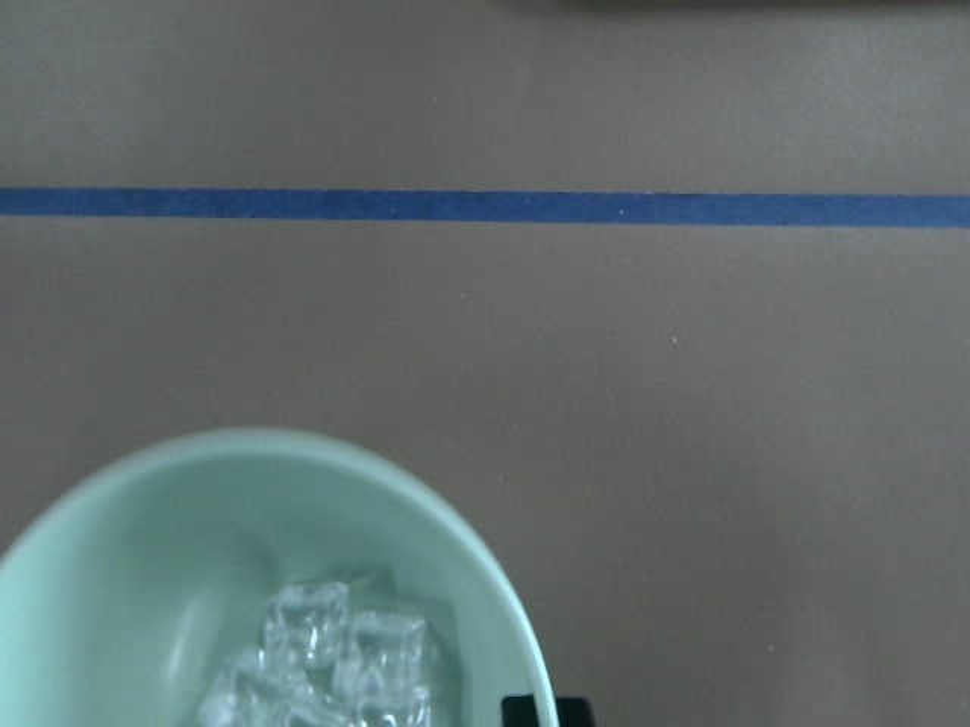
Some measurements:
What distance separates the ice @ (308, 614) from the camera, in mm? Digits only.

186

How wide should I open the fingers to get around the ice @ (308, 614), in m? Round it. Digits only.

0.02

